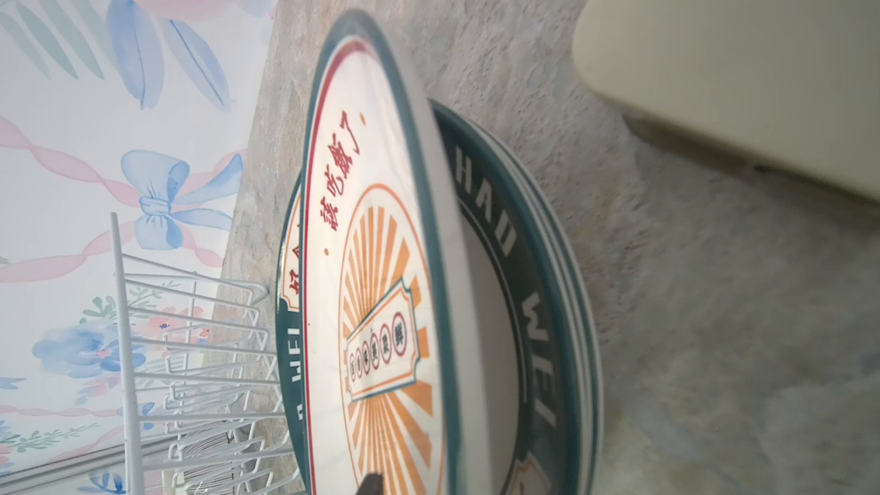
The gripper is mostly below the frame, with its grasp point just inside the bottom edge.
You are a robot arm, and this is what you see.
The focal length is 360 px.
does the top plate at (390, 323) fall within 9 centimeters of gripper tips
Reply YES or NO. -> YES.
